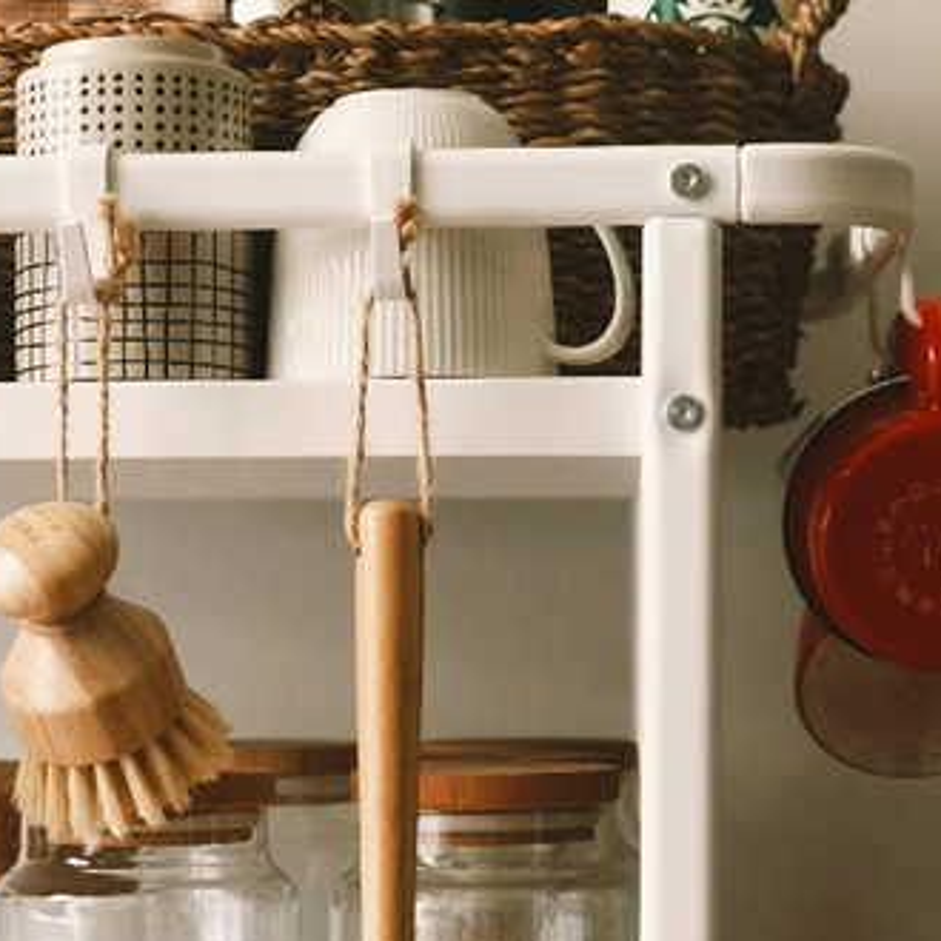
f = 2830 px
To fit around the white ceramic jar at (x=172, y=263), the fingers should spread eight centimetres.
The physical length of the white ceramic jar at (x=172, y=263) comes to roughly eleven centimetres.
The range from the camera to the white ceramic jar at (x=172, y=263) is ninety-two centimetres.
